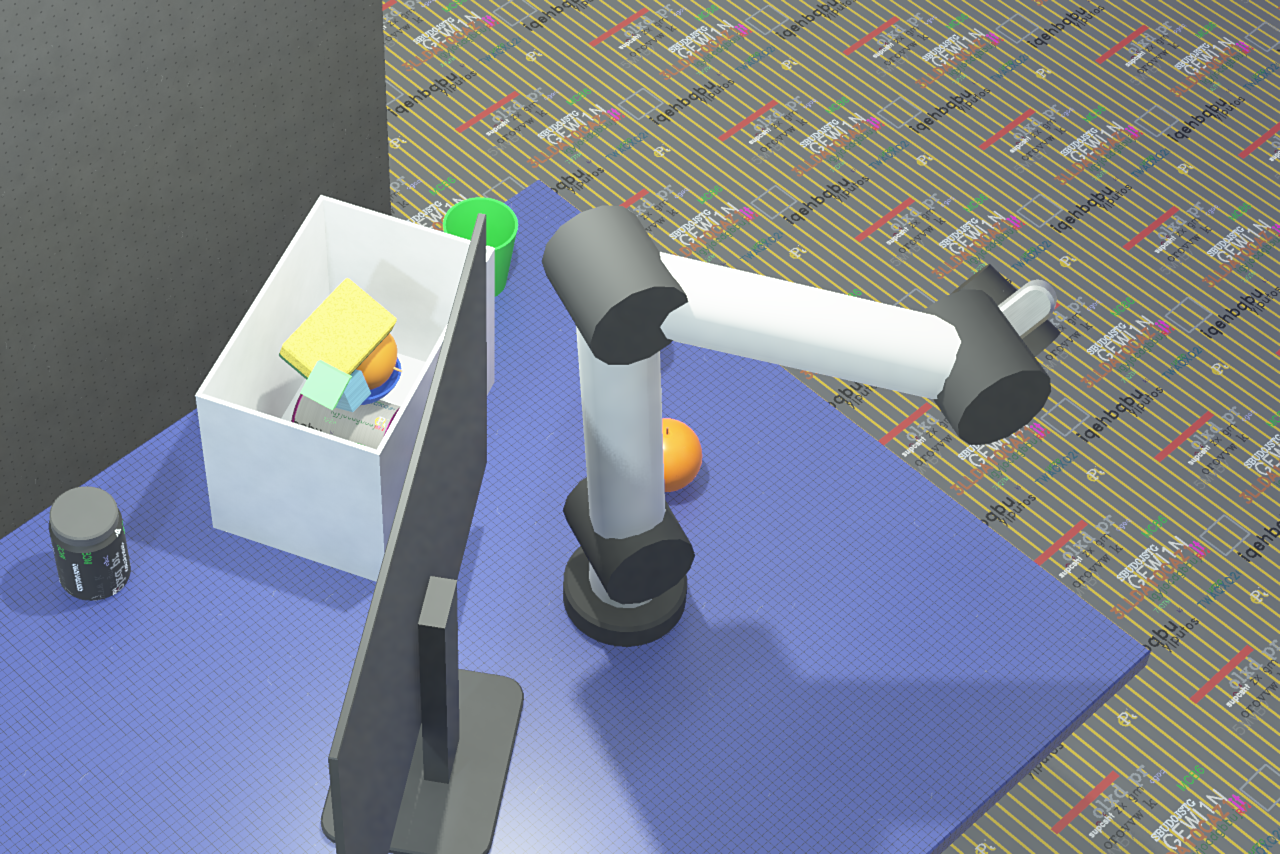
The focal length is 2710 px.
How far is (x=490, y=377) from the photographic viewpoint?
300.1cm

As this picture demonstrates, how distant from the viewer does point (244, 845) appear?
264.0 centimetres

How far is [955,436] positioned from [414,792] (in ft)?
5.619

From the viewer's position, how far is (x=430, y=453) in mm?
2399

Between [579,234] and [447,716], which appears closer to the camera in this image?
[579,234]

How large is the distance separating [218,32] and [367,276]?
0.369m

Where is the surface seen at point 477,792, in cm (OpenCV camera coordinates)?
(-16.1, 36.1, 267.8)

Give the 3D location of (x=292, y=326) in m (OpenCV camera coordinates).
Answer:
(-0.374, -0.108, 2.917)

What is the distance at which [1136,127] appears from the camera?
182.72 inches

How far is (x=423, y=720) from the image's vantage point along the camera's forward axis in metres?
2.599

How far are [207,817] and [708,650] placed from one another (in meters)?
0.540

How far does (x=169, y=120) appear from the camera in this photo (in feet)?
10.260

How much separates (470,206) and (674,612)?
1.864 feet

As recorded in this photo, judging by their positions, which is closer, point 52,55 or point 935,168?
point 52,55

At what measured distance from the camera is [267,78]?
126.57 inches

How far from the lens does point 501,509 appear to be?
9.554 ft
